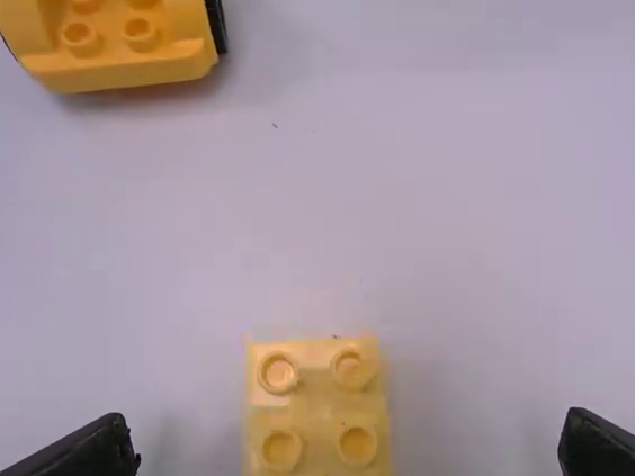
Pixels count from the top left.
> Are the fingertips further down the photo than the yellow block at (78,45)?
yes
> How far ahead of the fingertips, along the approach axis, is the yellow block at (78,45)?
0.063 m
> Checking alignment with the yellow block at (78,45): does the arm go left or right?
left
